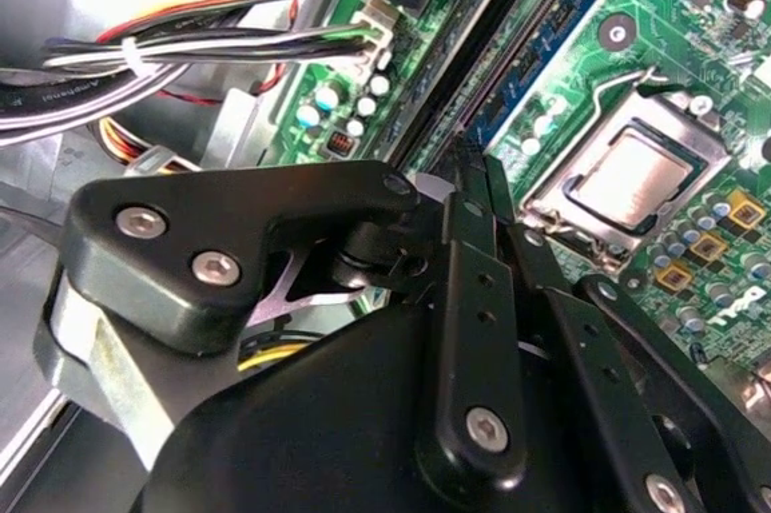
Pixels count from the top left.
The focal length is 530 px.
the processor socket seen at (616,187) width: 65 millimetres
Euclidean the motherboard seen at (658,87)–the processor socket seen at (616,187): 38 millimetres
